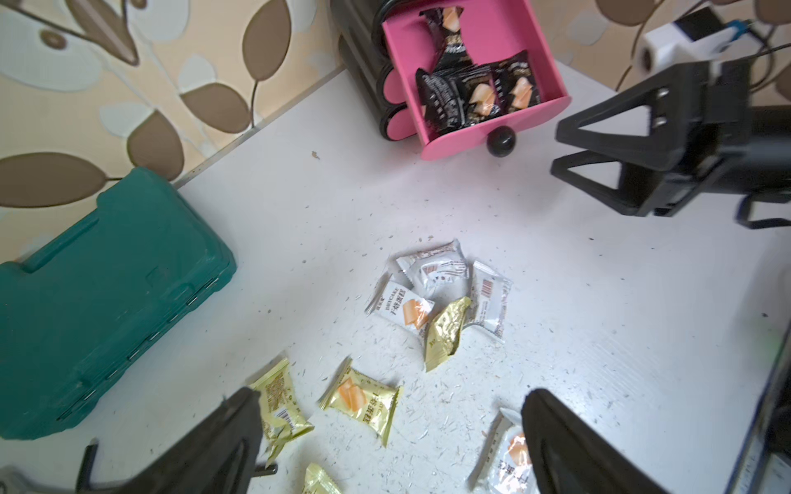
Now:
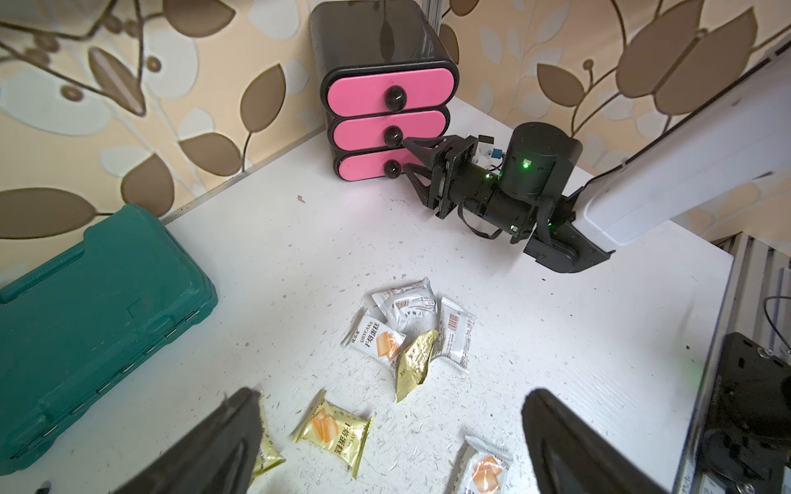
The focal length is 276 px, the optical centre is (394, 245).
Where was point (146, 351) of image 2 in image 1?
[170, 319]
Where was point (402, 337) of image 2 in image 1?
[430, 305]
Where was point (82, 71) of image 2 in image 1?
[59, 10]
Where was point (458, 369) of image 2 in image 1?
[492, 338]
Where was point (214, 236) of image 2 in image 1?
[227, 199]
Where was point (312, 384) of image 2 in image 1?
[338, 351]
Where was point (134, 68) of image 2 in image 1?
[117, 5]
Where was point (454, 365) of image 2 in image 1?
[488, 334]
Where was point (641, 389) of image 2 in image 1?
[703, 361]
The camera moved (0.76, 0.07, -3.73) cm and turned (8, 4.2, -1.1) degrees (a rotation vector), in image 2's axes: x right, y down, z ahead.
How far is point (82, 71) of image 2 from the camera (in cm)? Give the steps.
Same point in image 1: (59, 10)
Lens distortion: small, but non-square pixels can throw off triangulation
Estimated depth ≈ 30.9 cm
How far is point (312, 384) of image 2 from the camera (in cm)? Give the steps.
Same point in image 1: (338, 351)
Lens distortion: small, but non-square pixels can throw off triangulation
Estimated depth ≈ 33.4 cm
